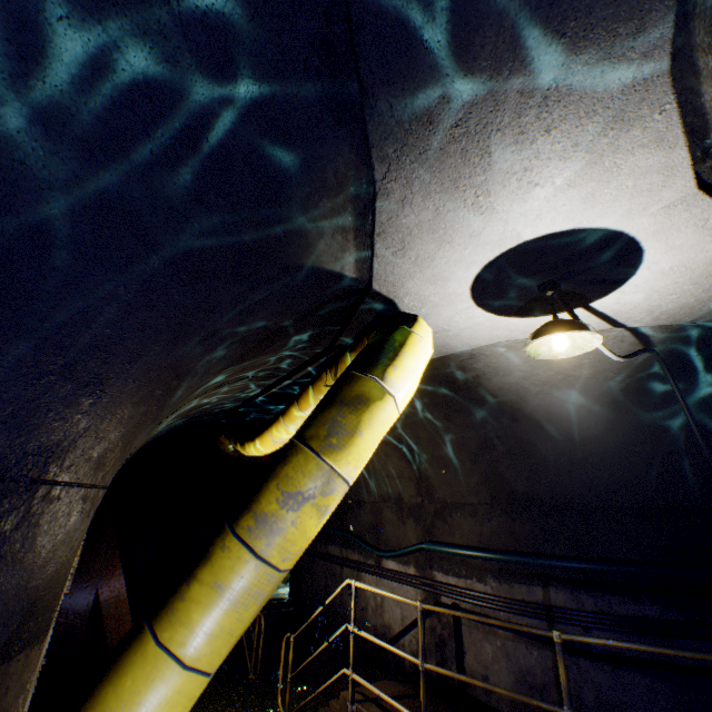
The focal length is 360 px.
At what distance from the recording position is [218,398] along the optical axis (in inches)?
225

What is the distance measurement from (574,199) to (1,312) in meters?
2.72

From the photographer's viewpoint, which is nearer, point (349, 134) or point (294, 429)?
point (349, 134)

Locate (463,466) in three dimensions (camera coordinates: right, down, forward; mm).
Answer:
(1523, 1570, 5051)

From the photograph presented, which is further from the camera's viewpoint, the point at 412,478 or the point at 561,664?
the point at 412,478

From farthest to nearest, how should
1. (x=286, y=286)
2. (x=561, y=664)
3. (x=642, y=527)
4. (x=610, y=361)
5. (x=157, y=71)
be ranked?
(x=642, y=527), (x=610, y=361), (x=561, y=664), (x=286, y=286), (x=157, y=71)

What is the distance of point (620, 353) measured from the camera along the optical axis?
3646 mm

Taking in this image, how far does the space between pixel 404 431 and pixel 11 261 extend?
16.5 ft

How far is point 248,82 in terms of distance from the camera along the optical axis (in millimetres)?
1426

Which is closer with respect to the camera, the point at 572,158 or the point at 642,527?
the point at 572,158

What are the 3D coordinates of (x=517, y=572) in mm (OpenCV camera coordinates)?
(2019, 2700, 4441)

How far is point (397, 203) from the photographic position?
78.8 inches

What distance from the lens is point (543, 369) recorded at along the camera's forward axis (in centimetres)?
397

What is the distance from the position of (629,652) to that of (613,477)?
5.73 feet

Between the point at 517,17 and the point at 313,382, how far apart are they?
368 centimetres

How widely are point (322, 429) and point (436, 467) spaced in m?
4.11

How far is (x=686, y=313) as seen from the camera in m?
2.99

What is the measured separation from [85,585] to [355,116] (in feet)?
17.5

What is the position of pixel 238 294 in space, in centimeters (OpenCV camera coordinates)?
(-79, -41, 239)

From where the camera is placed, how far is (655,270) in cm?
249

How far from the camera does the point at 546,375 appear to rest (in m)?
4.01

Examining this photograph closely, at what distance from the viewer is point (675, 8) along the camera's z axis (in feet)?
3.92

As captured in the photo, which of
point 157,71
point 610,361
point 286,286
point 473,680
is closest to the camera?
point 157,71
